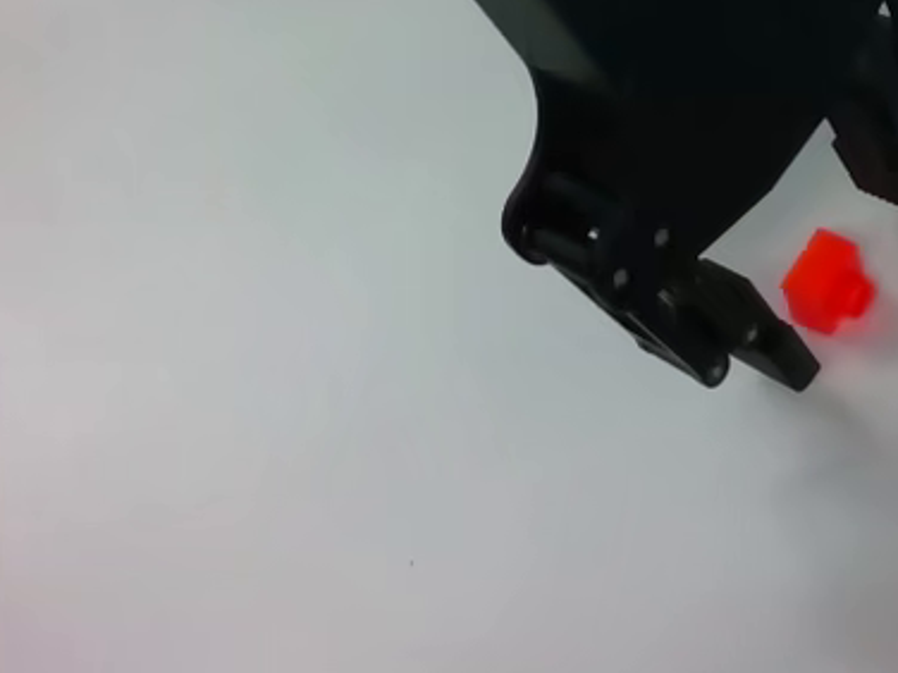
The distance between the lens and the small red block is 291 mm.
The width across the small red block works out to 18 mm.
